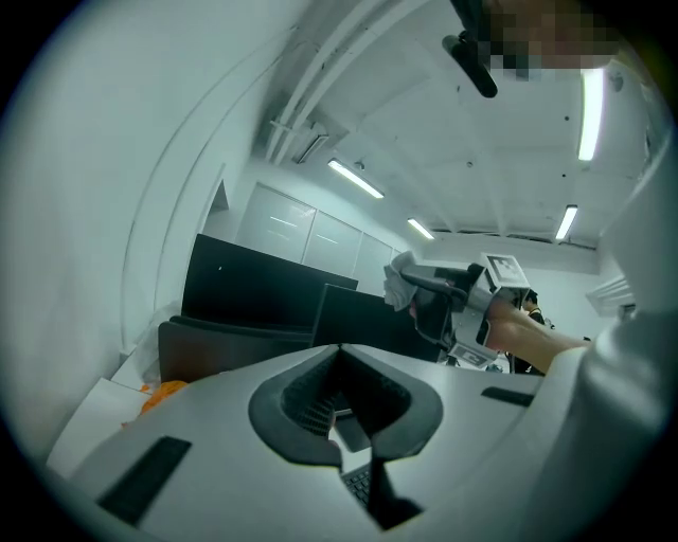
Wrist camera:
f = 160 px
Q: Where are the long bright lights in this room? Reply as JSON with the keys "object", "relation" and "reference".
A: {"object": "long bright lights", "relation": "on", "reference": "ceiling"}
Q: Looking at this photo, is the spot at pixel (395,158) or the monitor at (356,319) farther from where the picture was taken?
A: The spot at pixel (395,158)
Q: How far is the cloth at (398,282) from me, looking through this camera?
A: 0.27 m
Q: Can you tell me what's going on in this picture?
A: A fisheye view from a gripper shows a white-walled room with dark screens, and a person's arm with another gripper device holding a crumpled grey cloth-like item.
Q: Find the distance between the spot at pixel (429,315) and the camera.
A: 0.22 m
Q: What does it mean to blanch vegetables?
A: Boil them briefly, then cool them in ice water.
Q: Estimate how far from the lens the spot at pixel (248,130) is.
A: 1.29 m
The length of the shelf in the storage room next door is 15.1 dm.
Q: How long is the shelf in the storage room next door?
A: The shelf is 15.1 dm long.
